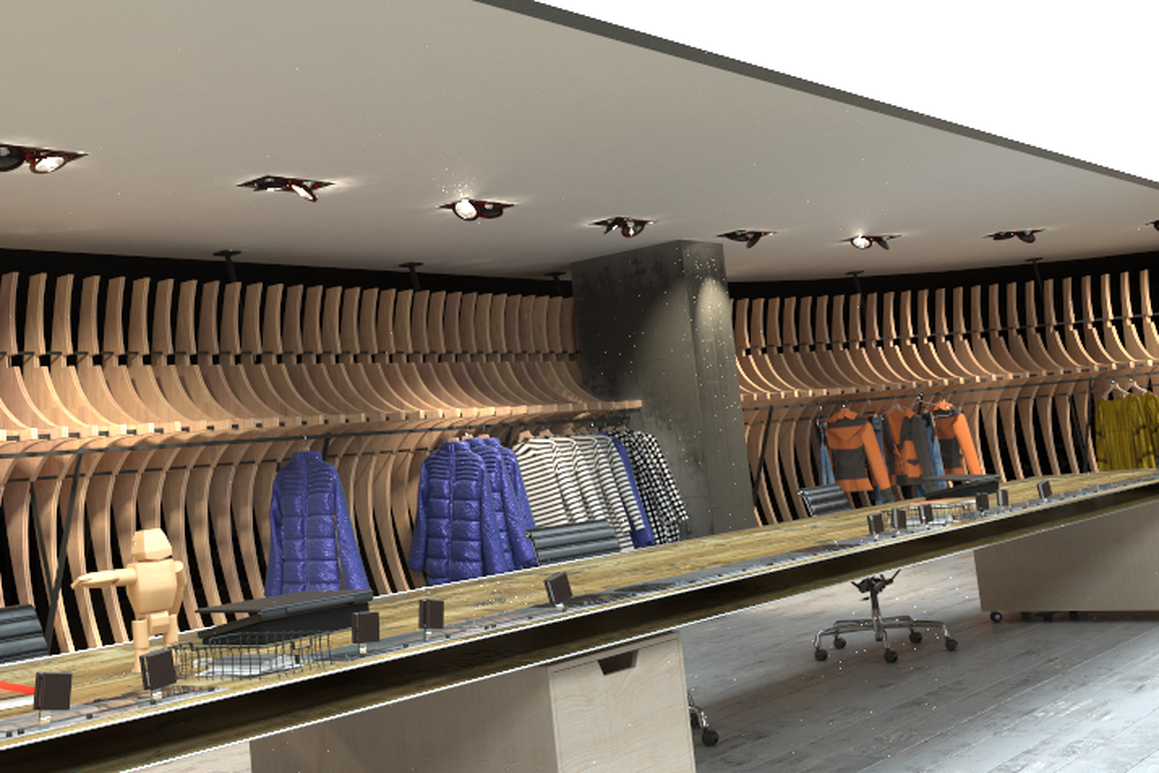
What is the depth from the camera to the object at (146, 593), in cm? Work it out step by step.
Edges: (74, 580), (139, 671)
True span parallel to the image plane ≈ 24.0 cm
Apparent span = √((139 − 74)² + (671 − 580)²) = 112 px
Focal length ≈ 1440 px
Distance = focal length × true span ÷ apparent span = 1440 × 24.0 ÷ 112 = 308.6 cm
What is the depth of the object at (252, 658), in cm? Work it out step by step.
Edges: (176, 663), (331, 646)
True span parallel to the image plane ≈ 31.4 cm
Apparent span = √((331 − 176)² + (663 − 646)²) = 156 px
Distance = focal length × true span ÷ apparent span = 1440 × 31.4 ÷ 156 = 289.8 cm
